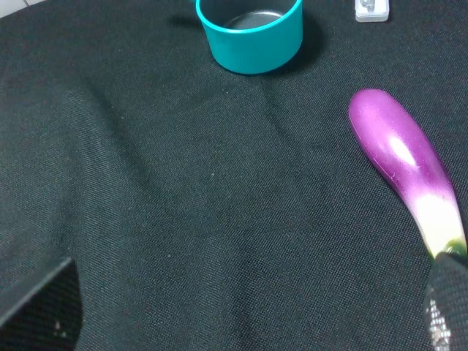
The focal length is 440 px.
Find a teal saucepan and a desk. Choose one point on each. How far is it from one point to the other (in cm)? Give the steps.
Teal saucepan: pixel (252, 40), depth ≈ 44.6 cm
Desk: pixel (147, 205), depth ≈ 41.6 cm
Difference in the image plane ≈ 19.1 cm
Depth difference = 44.6 − 41.6 = 3.0 cm
Total distance = √(difference in the image plane² + depth difference²) = √(19.1² + 3.0²) = 19.3 cm
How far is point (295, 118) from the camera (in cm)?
45.2
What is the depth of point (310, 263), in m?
0.369
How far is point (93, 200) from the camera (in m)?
0.427
